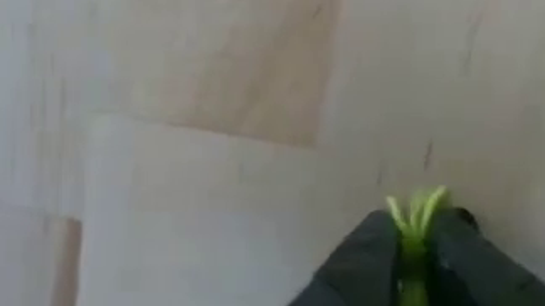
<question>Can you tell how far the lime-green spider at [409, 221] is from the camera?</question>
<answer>Depth: 0.100 m.</answer>
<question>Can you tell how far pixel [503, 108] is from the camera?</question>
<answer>Depth: 0.096 m.</answer>
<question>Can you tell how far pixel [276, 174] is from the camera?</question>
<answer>Depth: 0.106 m.</answer>
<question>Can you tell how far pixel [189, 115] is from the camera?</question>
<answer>Depth: 0.107 m.</answer>
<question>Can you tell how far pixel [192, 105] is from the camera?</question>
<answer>Depth: 0.107 m.</answer>
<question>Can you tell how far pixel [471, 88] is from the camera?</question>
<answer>Depth: 0.096 m.</answer>
